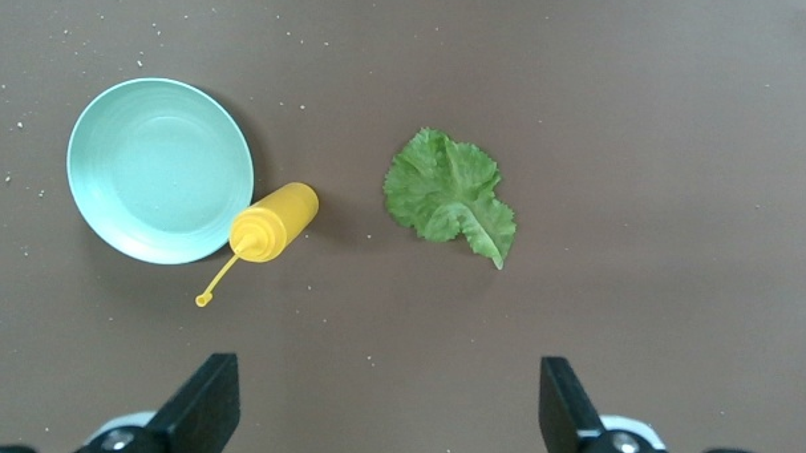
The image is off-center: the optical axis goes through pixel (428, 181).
Relative to the point where the closed fingertips meet, find the position of the bottle along the camera axes x right, y down, z forward. Give the answer in cm.
(-12.0, -2.4, 25.4)
In cm, how far is the lettuce leaf from the fingertips along x, y and z, given camera axes x right, y down, z forward? Positive values mean it lies in that axis's positive direction from the fingertips.
(2.5, -6.2, 38.7)
